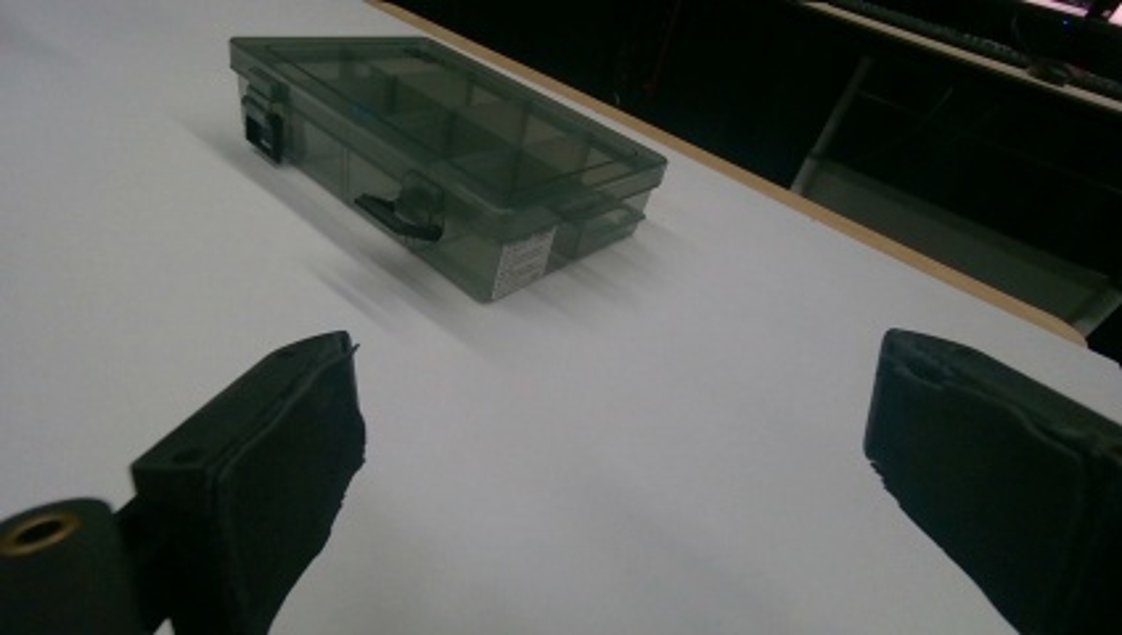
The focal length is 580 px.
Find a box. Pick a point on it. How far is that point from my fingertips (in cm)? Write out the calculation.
Where the fingertips would meet: at (605, 351), depth ≈ 11.2 cm
Box: at (340, 107), depth ≈ 25.9 cm
Ahead = object depth − fingertip depth = 25.9 − 11.2 = 14.7 cm
Right of the fingertips ≈ -10.8 cm
Down from the fingertips ≈ -10.1 cm
Distance = √(ahead² + right² + down²) = √(14.7² + (-10.8)² + (-10.1)²) = 20.9 cm
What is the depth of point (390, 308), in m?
0.230
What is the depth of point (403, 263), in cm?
25.5
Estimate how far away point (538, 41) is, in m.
1.590
